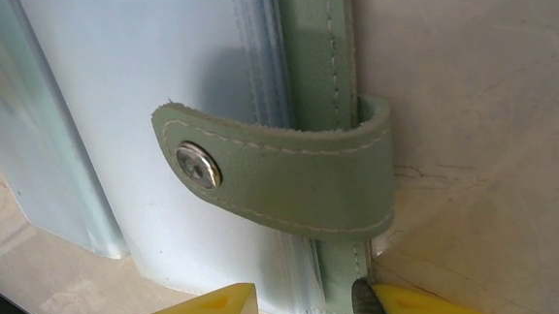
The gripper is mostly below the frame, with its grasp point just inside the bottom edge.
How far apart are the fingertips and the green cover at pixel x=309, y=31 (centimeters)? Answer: 6.5
